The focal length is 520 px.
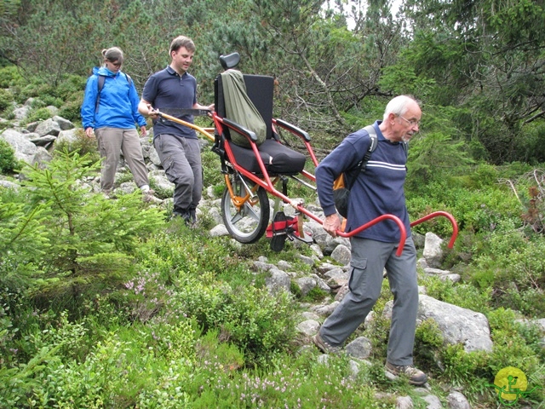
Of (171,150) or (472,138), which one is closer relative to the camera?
(171,150)

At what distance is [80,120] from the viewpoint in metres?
16.5

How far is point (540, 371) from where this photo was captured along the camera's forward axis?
13.9 ft

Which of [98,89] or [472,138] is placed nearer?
[98,89]

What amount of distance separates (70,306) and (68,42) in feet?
60.1

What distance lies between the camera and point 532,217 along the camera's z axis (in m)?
7.00

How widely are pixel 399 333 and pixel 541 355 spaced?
138cm

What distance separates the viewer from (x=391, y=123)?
13.7ft

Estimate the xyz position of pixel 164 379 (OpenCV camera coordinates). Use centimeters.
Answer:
(-71, 116, 342)

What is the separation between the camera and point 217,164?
11.4 m

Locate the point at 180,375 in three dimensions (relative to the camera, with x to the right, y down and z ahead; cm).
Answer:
(-64, 118, 360)

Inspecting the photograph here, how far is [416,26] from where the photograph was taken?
14.9 metres

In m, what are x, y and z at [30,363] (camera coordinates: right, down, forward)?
(-1.41, 0.92, 3.02)

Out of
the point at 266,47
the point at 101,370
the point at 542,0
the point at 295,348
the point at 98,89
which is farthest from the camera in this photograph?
the point at 266,47

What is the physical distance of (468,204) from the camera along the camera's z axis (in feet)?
26.8

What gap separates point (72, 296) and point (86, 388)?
1317 mm

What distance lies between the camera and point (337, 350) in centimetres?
444

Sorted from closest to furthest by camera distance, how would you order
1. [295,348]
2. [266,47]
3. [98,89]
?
[295,348], [98,89], [266,47]

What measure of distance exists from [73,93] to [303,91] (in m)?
10.9

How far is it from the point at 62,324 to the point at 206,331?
50.0 inches

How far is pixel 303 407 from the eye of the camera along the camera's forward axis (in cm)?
346

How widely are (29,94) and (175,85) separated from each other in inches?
605
